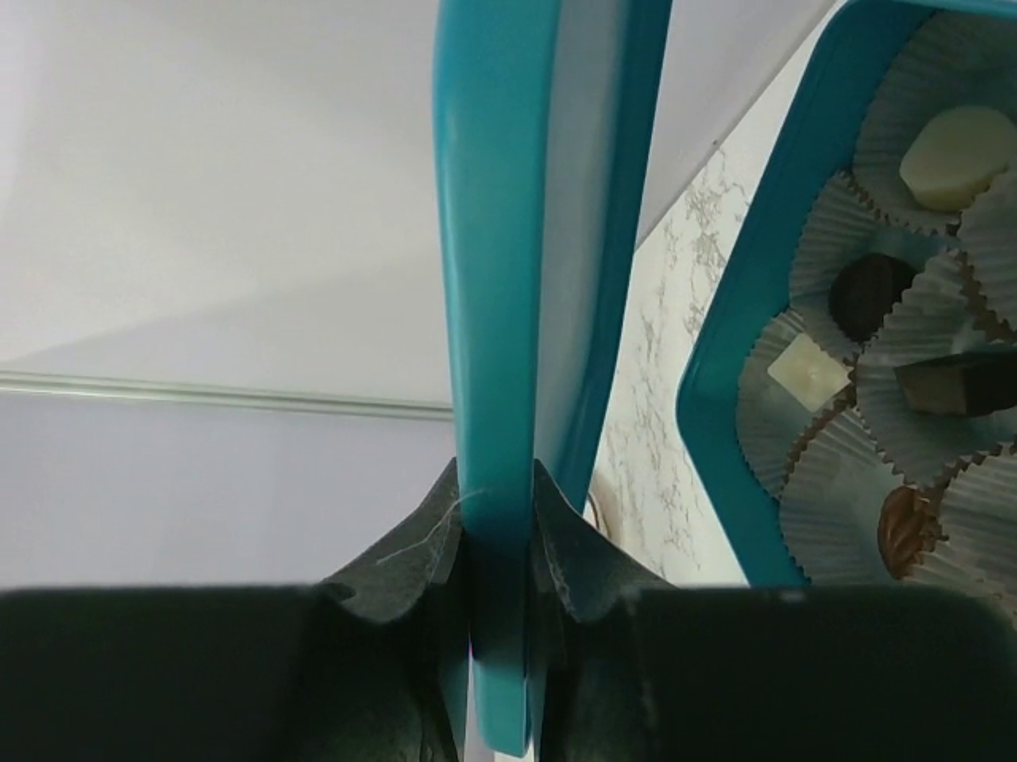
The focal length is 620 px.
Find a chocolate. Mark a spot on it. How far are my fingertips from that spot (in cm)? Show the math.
Where the fingertips would meet: at (497, 469), depth: about 14.9 cm
Chocolate: at (866, 289), depth: about 22.8 cm
Ahead = object depth - fingertip depth = 22.8 - 14.9 = 7.9 cm
Right of the fingertips: about 13.6 cm
Down from the fingertips: about -5.5 cm
Straight-line distance = sqrt(ahead^2 + right^2 + down^2) = sqrt(7.9^2 + 13.6^2 + (-5.5)^2) = 16.7 cm
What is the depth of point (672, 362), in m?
0.441
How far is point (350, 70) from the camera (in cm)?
37.4
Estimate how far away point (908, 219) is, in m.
0.202
